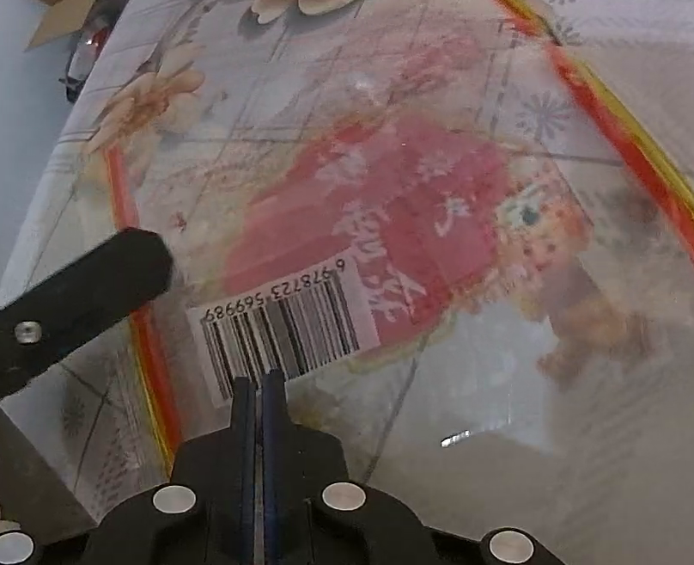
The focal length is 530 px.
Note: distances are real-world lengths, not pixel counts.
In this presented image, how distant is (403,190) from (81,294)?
0.093 metres

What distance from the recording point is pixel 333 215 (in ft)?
0.513

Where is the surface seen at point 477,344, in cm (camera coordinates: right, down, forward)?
(3.0, 1.4, 11.9)

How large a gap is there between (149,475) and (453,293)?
10.8 cm

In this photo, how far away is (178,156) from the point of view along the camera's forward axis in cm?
21.5

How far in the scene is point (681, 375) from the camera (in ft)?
0.300

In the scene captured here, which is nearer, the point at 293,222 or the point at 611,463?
the point at 611,463

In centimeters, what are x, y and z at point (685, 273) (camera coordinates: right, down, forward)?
(7.4, -0.1, 9.8)

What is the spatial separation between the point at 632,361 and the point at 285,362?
0.089 metres

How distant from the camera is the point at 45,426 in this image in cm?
19.2

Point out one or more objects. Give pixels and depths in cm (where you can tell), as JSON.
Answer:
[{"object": "clear plastic snack bag", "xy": [363, 233]}, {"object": "flowered table", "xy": [637, 431], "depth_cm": 9.2}]

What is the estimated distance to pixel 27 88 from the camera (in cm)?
118.6

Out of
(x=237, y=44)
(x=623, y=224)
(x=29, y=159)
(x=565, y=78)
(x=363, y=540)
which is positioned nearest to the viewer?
(x=363, y=540)

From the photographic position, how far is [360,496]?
84mm

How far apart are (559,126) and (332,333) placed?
0.268ft

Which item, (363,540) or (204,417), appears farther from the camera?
(204,417)

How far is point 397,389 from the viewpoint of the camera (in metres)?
0.125

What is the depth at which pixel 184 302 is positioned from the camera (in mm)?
175
